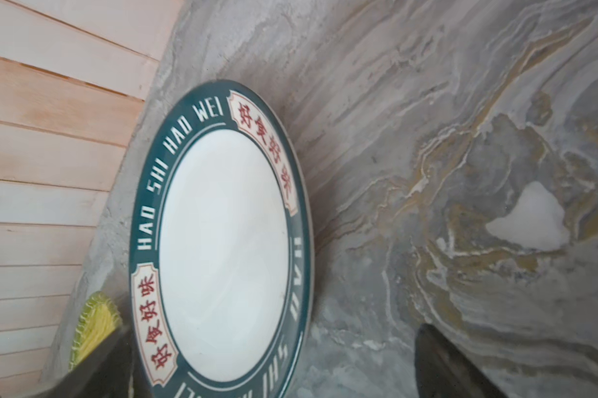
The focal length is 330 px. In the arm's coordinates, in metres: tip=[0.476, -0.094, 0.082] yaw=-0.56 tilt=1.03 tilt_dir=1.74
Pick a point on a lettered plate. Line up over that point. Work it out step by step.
Lettered plate: at (221, 253)
Going straight down, the gripper lands at: (278, 345)
Offset right in the picture ≈ -0.130 m
Offset up in the picture ≈ 0.020 m
Picture right, in the arm's axes = (cos(yaw), sin(yaw)) = (cos(-0.56), sin(-0.56)) = (0.847, -0.531)
Picture up, in the arm's axes = (-sin(yaw), cos(yaw)) = (0.531, 0.847)
Move = offset right × picture right + offset up × picture up = -0.130 × (0.847, -0.531) + 0.020 × (0.531, 0.847) = (-0.099, 0.086) m
Goal = tip + move = (0.476, -0.094) + (-0.099, 0.086) = (0.377, -0.008) m
Distance to move = √((-0.099)² + 0.086²) = 0.131 m
Lined up before moving (within 0.02 m)? 0.131 ≥ 0.02, so no
